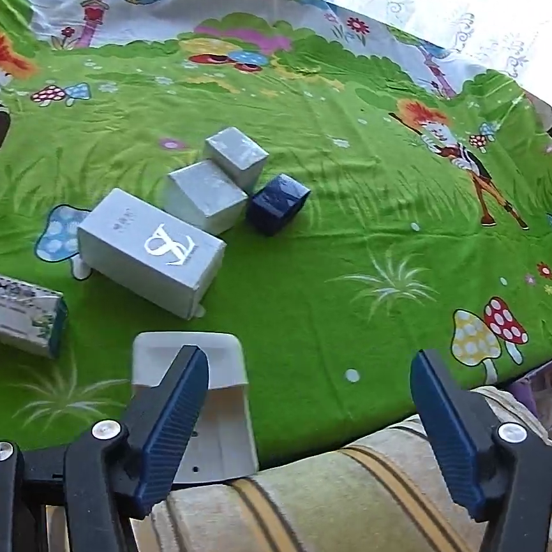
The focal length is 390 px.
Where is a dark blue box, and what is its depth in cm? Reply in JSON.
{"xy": [279, 203], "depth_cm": 29.5}
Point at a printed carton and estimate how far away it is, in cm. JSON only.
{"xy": [7, 309], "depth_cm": 16.9}
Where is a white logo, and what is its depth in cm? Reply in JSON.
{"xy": [151, 251], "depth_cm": 21.4}
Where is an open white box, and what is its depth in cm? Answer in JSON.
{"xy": [211, 420], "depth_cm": 19.6}
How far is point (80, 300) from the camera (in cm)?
21.4
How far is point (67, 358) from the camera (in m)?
0.193
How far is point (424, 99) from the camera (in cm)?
60.9
